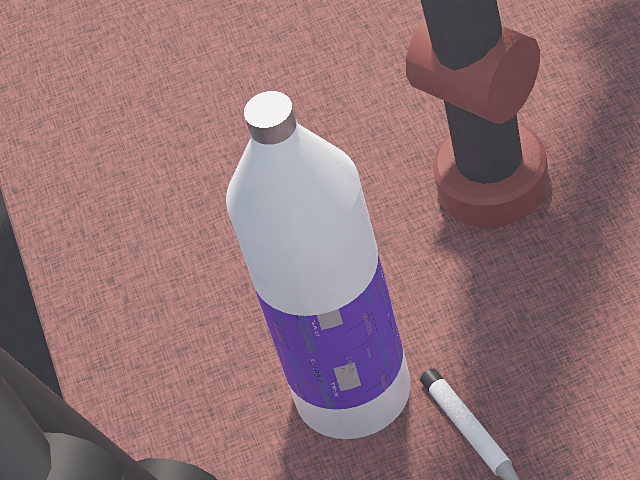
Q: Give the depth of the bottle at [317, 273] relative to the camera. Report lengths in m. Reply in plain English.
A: Roughly 1.17 meters from the viewpoint.
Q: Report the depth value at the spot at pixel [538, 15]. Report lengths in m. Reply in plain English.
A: Maybe 1.55 meters.
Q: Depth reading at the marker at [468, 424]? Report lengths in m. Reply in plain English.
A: The camera is 1.29 meters from the marker at [468, 424].
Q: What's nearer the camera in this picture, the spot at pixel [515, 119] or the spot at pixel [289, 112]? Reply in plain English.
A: The spot at pixel [289, 112] is nearer.
